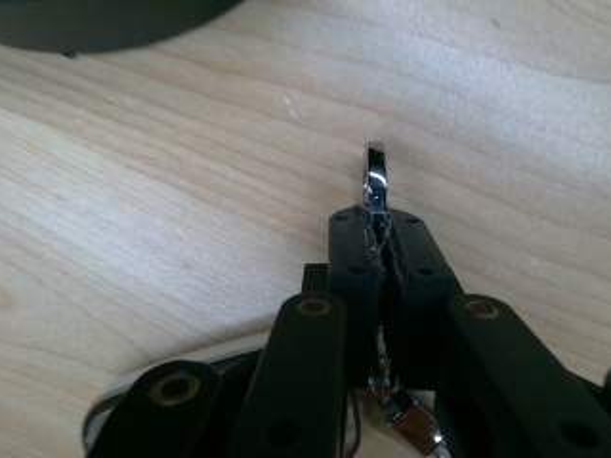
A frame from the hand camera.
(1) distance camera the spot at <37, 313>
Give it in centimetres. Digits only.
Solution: 11.8
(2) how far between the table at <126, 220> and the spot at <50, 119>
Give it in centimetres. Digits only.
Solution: 3.3
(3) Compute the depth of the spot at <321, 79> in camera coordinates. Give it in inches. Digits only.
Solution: 4.2
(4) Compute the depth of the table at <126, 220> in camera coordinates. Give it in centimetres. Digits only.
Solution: 11.4
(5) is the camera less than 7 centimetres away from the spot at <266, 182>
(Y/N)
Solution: N
